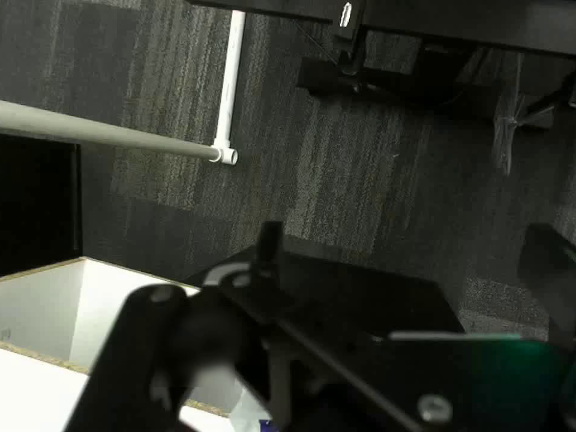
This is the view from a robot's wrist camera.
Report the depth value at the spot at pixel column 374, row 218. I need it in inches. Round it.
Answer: 40in
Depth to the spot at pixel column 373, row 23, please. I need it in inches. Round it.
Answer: 16in
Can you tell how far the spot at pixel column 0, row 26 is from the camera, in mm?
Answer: 1210mm
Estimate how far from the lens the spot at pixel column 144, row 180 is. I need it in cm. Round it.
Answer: 114cm
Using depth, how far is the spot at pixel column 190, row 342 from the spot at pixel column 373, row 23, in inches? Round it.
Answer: 15in
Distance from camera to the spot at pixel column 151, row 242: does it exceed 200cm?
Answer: No
